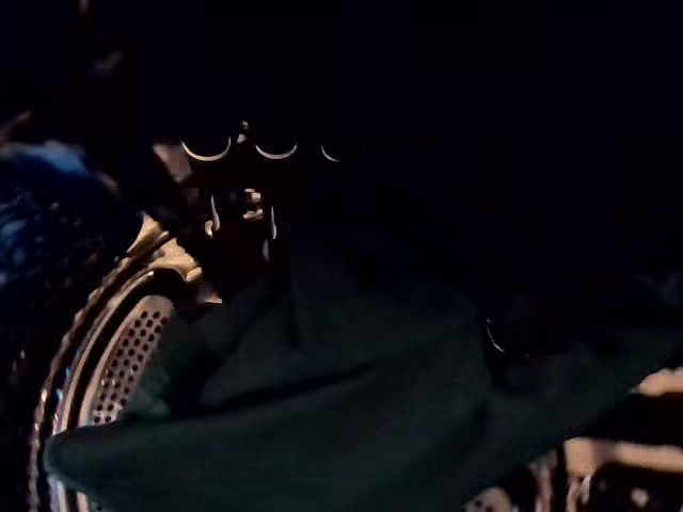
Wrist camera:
est. distance point column 200, row 214 to point column 16, row 154 (inches) = 2
distance camera to point column 16, row 154 (inches) = 4
sensor-to-point column 602, row 453 distance (inches) = 4
estimated 3D distance, point column 602, row 453 to point column 560, row 442 (inches) = 1
lens-to-point column 200, row 214 distance (inches) = 4
